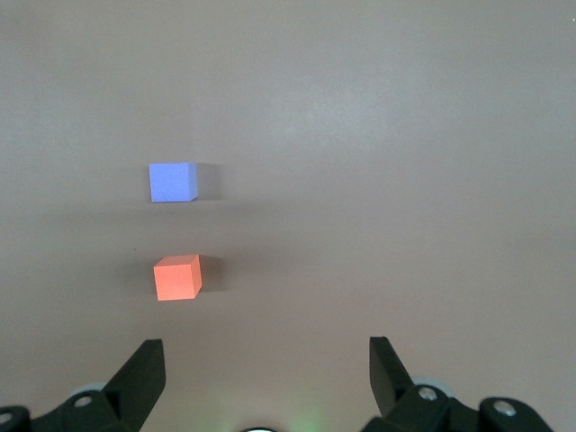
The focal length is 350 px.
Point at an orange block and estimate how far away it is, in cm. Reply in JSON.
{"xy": [176, 274], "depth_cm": 57.3}
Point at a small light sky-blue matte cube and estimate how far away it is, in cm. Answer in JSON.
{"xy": [173, 180], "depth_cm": 54.4}
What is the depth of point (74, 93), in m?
0.572
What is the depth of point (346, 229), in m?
0.631
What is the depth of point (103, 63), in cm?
56.5
